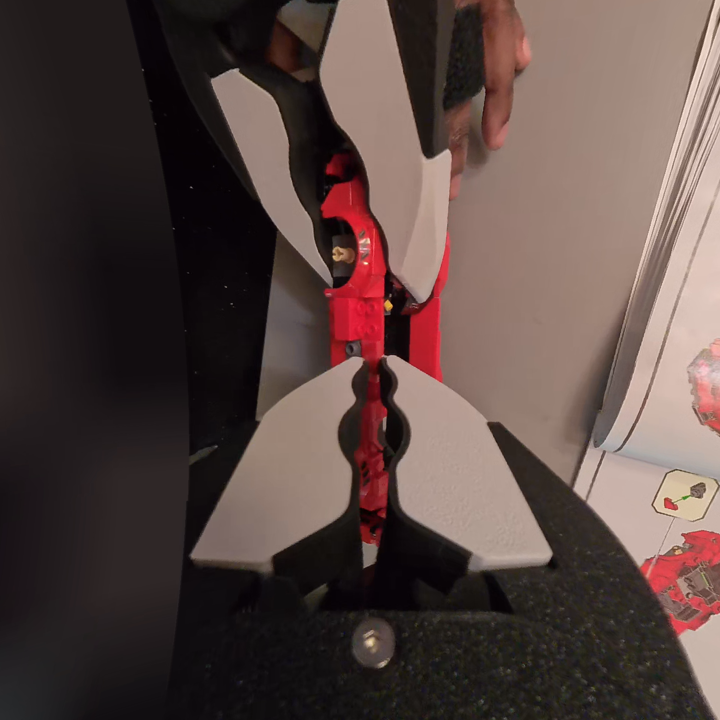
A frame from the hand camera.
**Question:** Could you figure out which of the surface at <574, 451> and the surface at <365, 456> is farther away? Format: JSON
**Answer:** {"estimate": "surface at <574, 451>"}

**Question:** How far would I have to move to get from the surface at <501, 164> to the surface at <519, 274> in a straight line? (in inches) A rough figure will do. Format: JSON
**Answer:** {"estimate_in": 2}

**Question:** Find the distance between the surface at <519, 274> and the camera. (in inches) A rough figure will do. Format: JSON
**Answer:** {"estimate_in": 7}

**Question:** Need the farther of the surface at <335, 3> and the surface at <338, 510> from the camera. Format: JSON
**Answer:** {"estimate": "surface at <335, 3>"}

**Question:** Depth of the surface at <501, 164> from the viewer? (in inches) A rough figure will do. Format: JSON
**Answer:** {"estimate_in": 7}

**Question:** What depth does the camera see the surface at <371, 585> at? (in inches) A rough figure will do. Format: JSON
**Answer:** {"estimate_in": 8}

